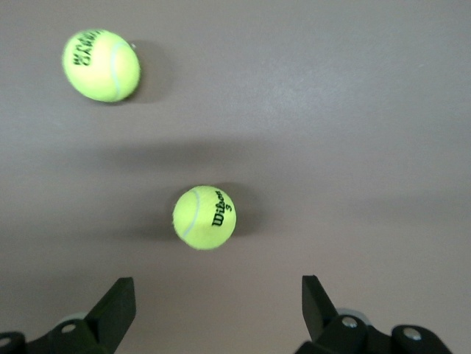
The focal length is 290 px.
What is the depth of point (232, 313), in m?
0.37
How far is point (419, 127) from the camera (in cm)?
32.0
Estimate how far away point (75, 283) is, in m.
0.37
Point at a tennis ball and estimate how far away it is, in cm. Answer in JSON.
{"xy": [100, 64], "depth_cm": 25.7}
